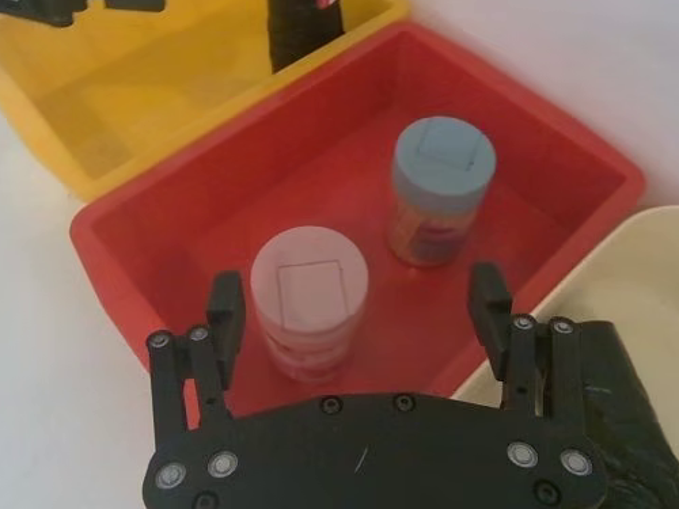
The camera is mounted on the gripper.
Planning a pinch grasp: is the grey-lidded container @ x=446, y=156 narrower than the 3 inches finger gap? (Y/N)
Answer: Y
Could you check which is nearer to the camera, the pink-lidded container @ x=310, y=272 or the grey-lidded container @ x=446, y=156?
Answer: The pink-lidded container
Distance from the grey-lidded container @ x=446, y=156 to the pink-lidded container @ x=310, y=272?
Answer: Approximately 3.5 inches
